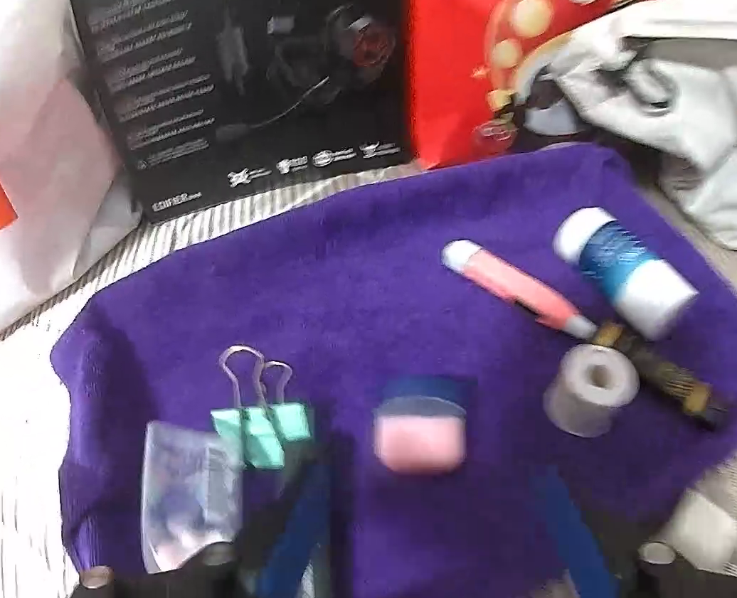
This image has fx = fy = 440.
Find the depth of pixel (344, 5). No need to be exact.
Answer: That's 9 in.
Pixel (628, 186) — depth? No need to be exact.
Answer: It's about 9 in away.
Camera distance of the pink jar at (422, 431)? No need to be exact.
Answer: The camera is 6 in from the pink jar at (422, 431).
